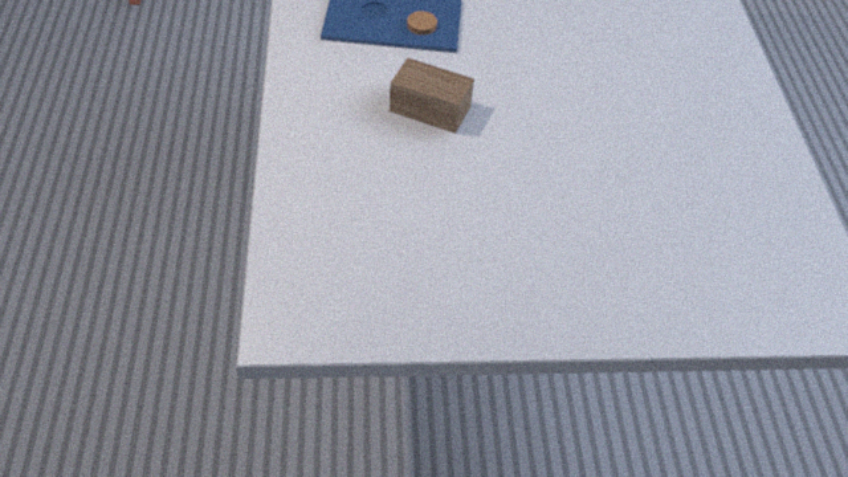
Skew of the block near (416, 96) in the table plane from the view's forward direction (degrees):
71 degrees
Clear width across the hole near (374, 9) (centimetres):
4 centimeters
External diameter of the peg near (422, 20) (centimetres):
4 centimeters
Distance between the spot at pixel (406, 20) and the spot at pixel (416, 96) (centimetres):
21 centimeters
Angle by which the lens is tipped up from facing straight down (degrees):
39 degrees
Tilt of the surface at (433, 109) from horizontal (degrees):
90 degrees
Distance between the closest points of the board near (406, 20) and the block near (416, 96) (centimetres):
8 centimeters
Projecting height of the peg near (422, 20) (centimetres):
1 centimeter
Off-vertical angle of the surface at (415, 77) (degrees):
90 degrees
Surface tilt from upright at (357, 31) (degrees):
90 degrees
